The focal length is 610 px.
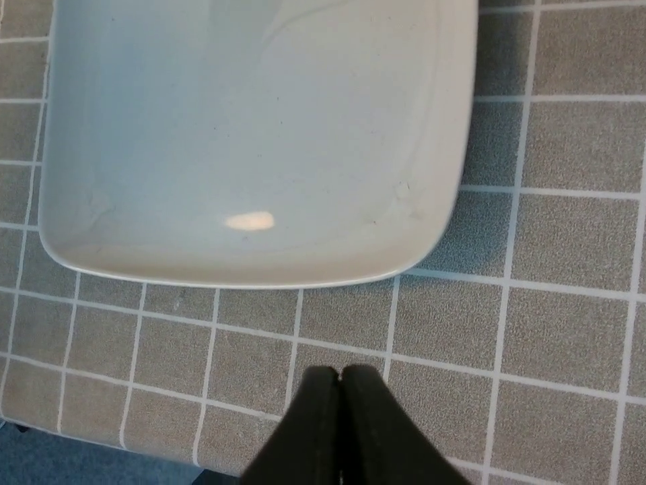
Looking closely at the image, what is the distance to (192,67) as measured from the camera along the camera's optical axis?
0.331m

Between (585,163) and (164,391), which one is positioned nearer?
(585,163)

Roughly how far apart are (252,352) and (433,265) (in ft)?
0.338

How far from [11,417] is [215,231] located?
0.604ft

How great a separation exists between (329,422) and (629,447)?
19.6cm

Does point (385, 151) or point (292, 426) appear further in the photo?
point (385, 151)

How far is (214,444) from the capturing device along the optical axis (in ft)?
1.030

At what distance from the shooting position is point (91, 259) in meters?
0.331

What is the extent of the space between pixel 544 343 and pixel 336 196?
113mm

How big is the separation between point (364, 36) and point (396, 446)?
243mm

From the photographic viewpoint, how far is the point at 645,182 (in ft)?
0.799

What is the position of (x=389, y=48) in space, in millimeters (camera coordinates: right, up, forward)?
(31, 90, 286)

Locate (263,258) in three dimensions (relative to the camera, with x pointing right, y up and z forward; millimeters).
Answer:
(-30, -8, 302)

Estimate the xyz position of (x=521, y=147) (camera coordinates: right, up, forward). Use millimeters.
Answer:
(85, 41, 264)

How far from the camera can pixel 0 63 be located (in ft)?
1.309

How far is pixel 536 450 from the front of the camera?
252mm

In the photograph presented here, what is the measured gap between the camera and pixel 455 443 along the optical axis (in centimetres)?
26.6

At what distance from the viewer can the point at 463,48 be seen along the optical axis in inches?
10.16

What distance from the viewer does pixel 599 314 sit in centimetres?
24.7

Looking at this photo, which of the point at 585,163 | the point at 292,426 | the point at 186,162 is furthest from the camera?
the point at 186,162

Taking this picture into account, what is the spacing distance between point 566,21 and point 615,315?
0.124m

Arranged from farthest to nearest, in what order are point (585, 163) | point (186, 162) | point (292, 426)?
point (186, 162) > point (585, 163) > point (292, 426)
